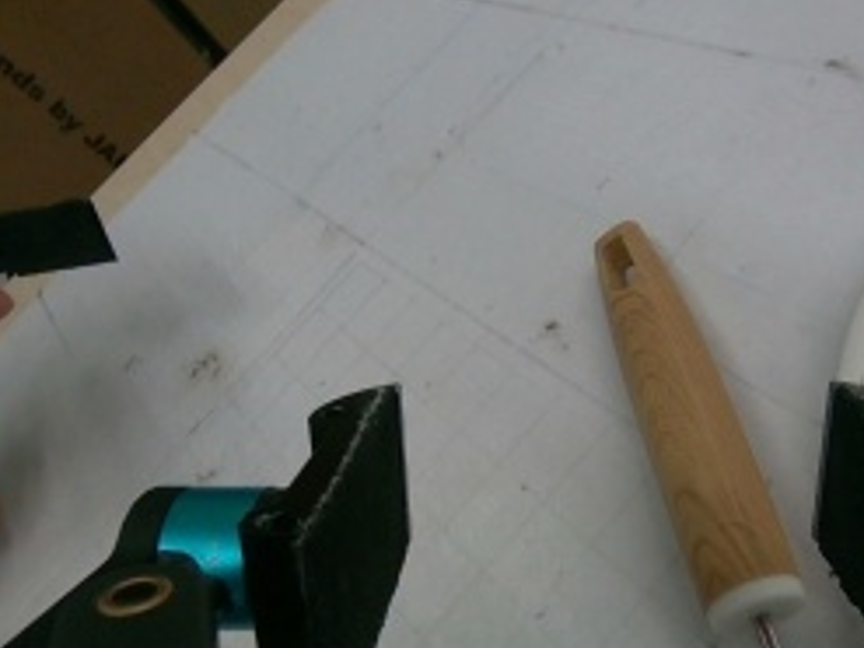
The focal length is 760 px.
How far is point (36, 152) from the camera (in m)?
1.601
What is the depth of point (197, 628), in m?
0.061
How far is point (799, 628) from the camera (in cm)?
16.0
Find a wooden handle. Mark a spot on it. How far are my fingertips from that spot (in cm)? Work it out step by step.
Where the fingertips would meet: at (594, 453), depth: about 11.2 cm
Wooden handle: at (732, 541), depth: about 15.3 cm
Ahead = object depth - fingertip depth = 15.3 - 11.2 = 4.1 cm
Right of the fingertips: about 3.1 cm
Down from the fingertips: about 2.0 cm
Total distance = sqrt(ahead^2 + right^2 + down^2) = sqrt(4.1^2 + 3.1^2 + 2.0^2) = 5.5 cm
